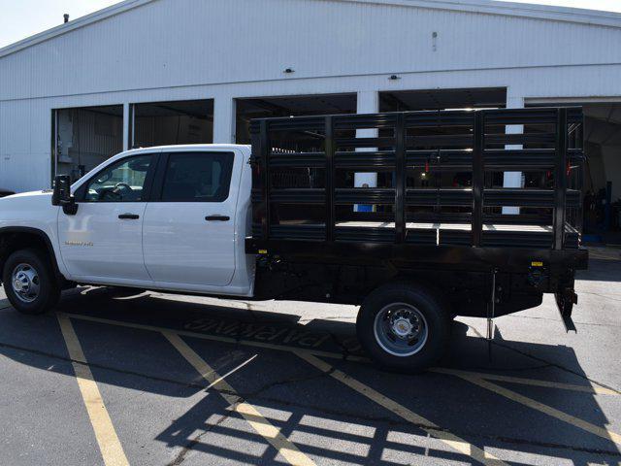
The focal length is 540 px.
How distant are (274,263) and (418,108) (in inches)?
678

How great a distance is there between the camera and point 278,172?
17.4 ft

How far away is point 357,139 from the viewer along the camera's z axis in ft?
16.4

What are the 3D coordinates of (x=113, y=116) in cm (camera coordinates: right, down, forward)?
(-970, -575, 2675)

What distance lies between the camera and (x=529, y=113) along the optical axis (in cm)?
436

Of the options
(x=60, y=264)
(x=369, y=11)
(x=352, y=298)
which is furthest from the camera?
(x=369, y=11)

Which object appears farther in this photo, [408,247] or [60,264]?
[60,264]

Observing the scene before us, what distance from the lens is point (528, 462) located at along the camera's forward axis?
133 inches

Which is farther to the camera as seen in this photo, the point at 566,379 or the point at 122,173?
the point at 122,173

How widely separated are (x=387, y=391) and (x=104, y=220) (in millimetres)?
3611

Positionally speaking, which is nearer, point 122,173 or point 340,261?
point 340,261

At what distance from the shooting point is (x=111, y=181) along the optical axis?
6227mm

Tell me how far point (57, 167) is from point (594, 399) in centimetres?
2228

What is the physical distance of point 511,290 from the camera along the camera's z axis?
4.80 metres

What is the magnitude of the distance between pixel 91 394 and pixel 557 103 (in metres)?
14.0

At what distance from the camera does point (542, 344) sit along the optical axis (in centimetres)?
602

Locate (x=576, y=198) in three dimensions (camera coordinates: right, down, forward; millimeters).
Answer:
(2147, -278, 4387)

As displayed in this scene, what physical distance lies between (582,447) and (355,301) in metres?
2.30

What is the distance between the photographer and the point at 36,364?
5039 millimetres

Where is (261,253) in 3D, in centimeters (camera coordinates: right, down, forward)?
(-47, 20, 523)

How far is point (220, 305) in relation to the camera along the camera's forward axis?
25.1 ft

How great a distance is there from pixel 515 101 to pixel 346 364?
1174 cm

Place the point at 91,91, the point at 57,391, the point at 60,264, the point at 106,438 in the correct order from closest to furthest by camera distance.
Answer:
the point at 106,438 < the point at 57,391 < the point at 60,264 < the point at 91,91
